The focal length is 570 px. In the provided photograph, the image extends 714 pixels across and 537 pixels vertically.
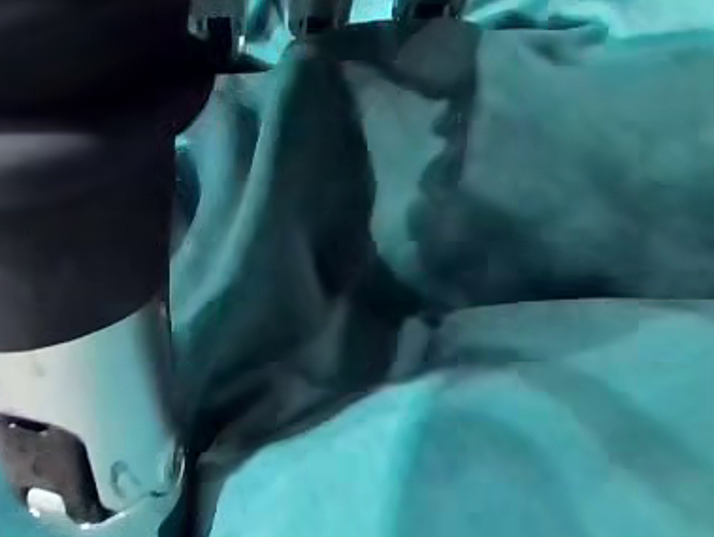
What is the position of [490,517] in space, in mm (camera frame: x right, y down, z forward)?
(17, 33, 81)

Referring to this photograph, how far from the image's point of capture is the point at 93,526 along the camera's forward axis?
6.8 centimetres

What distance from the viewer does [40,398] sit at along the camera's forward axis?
0.187 feet

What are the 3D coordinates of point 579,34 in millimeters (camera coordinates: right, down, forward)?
(44, -47, 120)

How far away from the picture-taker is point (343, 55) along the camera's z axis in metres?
0.12

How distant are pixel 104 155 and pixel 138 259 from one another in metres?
0.01

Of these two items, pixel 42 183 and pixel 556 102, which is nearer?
pixel 42 183

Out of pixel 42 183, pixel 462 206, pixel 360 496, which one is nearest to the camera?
pixel 42 183

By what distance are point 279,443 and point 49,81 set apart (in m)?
0.06

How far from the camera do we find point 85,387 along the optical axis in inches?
2.30

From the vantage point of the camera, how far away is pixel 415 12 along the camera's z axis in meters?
0.12

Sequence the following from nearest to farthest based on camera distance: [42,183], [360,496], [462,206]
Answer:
[42,183], [360,496], [462,206]

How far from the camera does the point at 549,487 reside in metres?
0.09

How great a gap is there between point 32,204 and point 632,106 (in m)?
0.11

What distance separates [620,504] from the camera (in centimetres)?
8.5

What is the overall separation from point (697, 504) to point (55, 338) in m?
0.09

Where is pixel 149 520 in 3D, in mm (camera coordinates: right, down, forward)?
(-26, 32, 71)

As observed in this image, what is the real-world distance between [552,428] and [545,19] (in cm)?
9.0

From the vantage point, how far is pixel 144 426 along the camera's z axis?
6.5cm

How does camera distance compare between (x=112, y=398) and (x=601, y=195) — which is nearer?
(x=112, y=398)

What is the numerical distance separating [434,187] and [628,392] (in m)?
0.05

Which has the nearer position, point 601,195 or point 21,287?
point 21,287

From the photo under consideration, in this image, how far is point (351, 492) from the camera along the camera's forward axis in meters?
0.08
